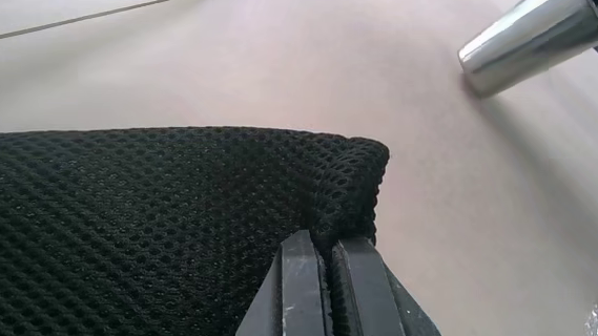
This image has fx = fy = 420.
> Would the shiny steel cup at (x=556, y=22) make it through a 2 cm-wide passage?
nope
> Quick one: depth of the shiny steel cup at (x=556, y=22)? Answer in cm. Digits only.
23.4
